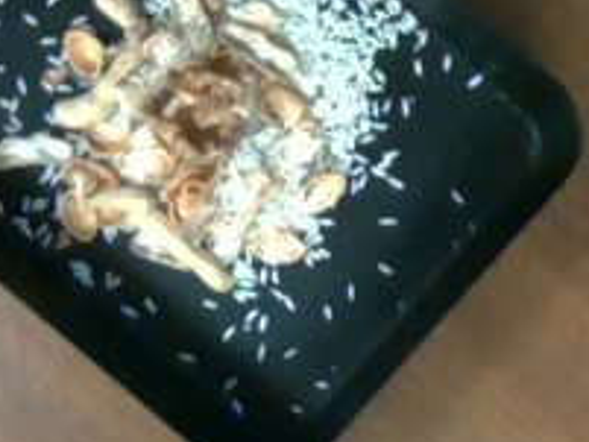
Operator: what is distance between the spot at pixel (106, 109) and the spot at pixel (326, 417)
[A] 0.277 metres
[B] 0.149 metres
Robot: B
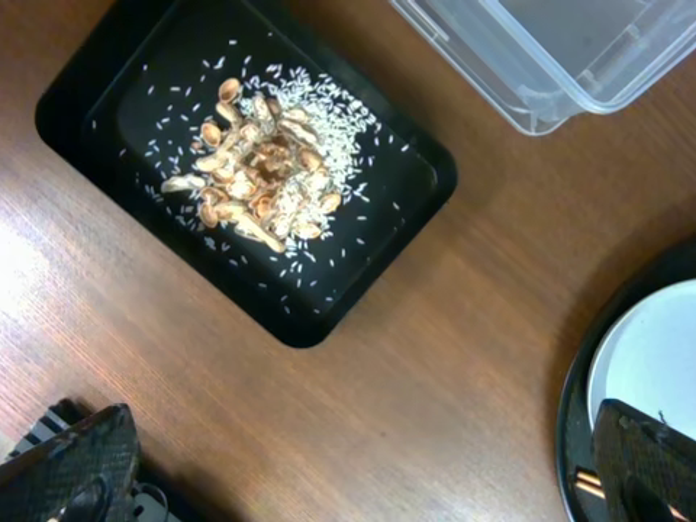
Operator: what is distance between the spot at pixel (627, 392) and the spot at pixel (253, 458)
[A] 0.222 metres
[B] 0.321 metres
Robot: B
